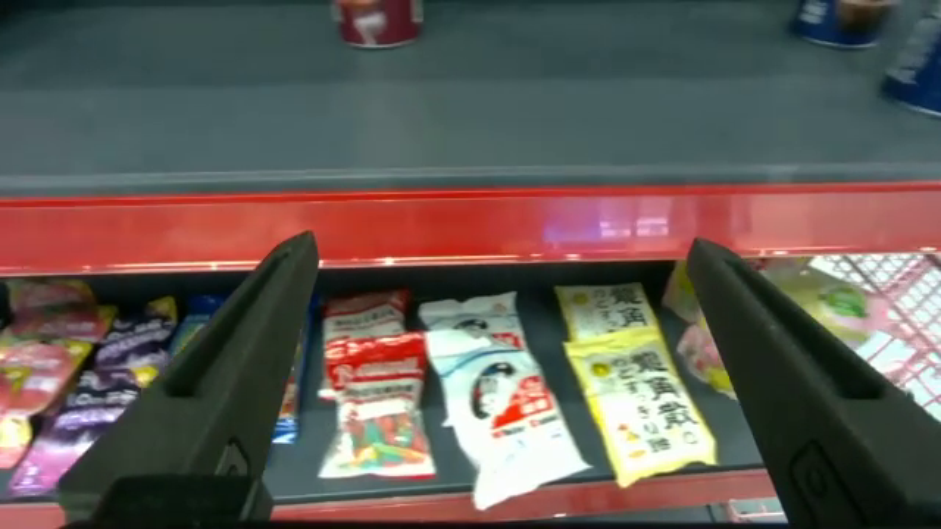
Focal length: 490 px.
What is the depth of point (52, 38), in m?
0.364
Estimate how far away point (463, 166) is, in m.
0.243
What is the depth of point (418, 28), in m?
0.356
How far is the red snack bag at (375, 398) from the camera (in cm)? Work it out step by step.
Real size ≈ 14.9 cm
Edges: (375, 339), (377, 474)
Size in the image = √((377 − 375)² + (474 − 339)²) = 135 px
Depth = focal length × real size / size in the image = 490 × 14.9 / 135 = 54.1 cm
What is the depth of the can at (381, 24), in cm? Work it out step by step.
Real size ≈ 5.8 cm
Edges: (338, 24), (421, 24)
Size in the image = 421 − 338 = 83 px
Depth = focal length × real size / size in the image = 490 × 5.8 / 83 = 34.2 cm
